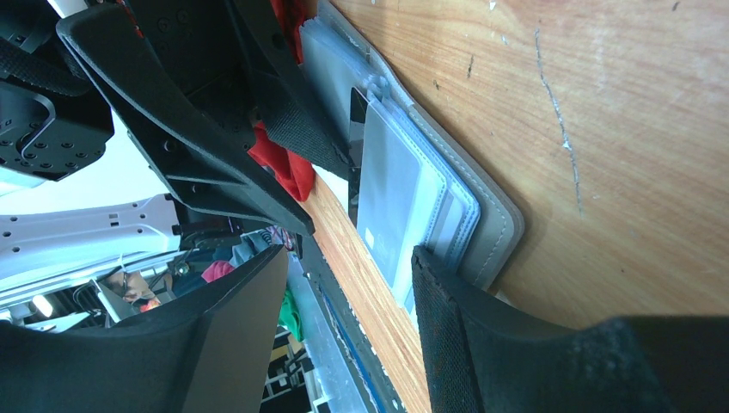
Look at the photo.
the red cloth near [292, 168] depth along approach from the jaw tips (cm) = 14.4
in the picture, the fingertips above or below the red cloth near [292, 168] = below
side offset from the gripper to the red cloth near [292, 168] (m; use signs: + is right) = -0.052
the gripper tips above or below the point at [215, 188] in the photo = below
